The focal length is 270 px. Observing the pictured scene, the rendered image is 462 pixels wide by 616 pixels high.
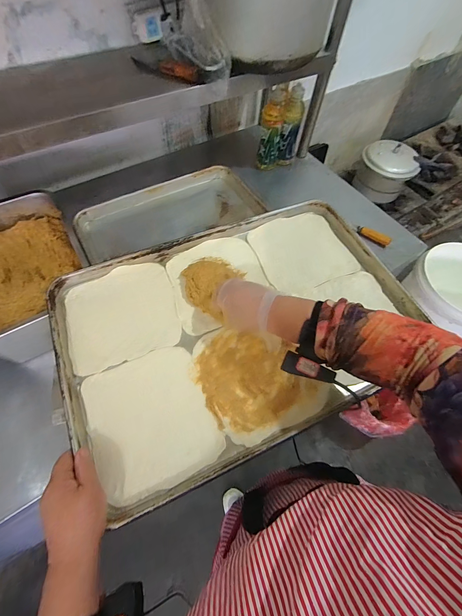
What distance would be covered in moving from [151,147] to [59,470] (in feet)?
3.30

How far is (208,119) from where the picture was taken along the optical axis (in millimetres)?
992

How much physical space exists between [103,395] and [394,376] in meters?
0.39

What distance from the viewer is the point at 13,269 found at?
2.019ft

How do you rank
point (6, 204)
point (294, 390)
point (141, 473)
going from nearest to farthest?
point (141, 473) < point (294, 390) < point (6, 204)

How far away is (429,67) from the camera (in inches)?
57.72

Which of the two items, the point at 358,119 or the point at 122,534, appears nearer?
the point at 122,534

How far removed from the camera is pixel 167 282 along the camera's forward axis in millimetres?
523

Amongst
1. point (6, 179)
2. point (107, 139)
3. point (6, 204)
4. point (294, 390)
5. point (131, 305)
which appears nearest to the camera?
point (294, 390)

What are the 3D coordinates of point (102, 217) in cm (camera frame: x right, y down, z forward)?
(-30.3, -21.2, 64.3)

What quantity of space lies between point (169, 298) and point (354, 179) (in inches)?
59.99

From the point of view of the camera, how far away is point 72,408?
0.40m

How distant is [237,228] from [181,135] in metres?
0.65

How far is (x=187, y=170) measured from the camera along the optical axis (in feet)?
3.55

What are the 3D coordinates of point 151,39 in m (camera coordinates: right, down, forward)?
(-0.205, -0.691, 0.706)

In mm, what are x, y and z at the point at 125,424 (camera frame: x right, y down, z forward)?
(-154, 171, 400)

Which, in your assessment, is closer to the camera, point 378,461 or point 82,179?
point 82,179

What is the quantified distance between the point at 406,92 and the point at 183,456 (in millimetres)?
2107

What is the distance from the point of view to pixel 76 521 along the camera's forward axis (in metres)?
0.30

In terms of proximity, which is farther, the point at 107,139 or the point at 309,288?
the point at 107,139

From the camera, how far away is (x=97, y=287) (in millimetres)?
516

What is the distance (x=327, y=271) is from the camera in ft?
1.86

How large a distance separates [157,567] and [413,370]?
4.333ft
